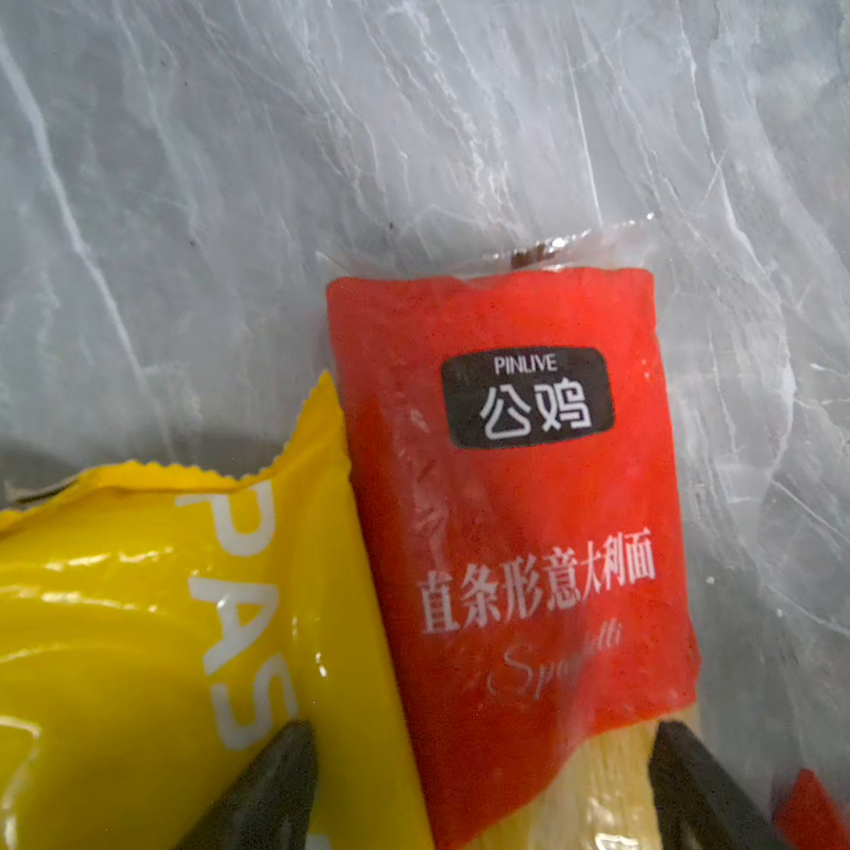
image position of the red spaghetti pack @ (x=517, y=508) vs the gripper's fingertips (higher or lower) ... higher
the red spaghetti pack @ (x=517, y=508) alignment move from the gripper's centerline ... 0 centimetres right, then 3 centimetres up
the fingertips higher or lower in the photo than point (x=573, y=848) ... higher
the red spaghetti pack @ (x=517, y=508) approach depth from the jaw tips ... 3 centimetres
